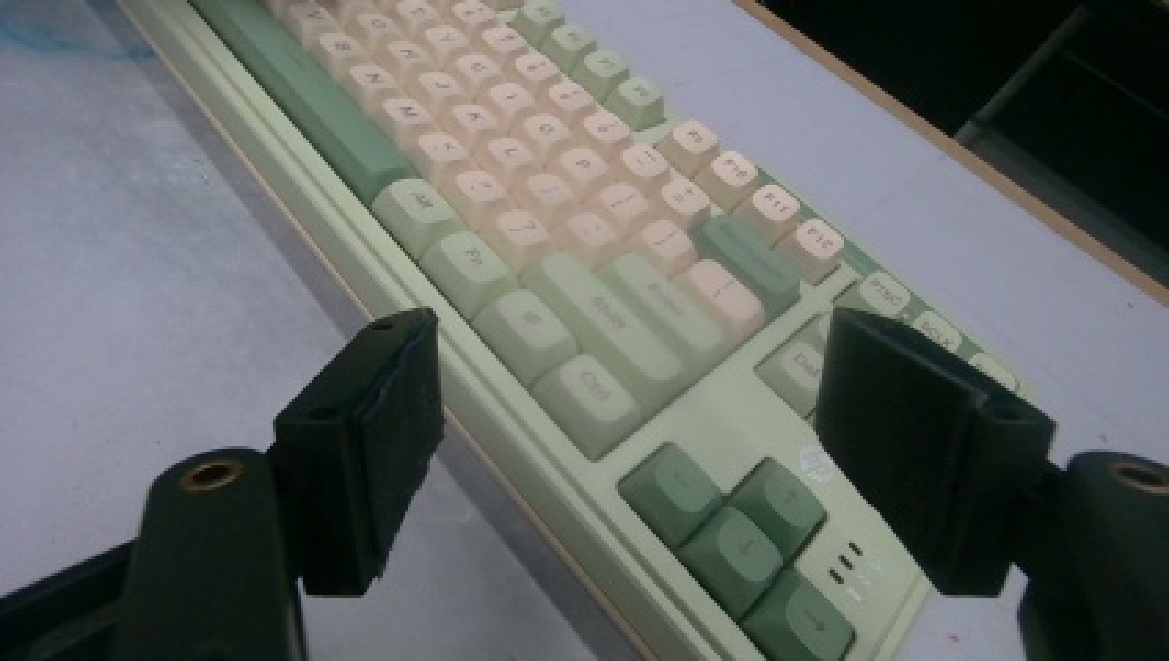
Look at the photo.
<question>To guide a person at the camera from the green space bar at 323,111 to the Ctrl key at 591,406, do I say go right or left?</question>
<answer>right</answer>
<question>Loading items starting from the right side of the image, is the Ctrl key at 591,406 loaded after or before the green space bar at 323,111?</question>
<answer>before</answer>
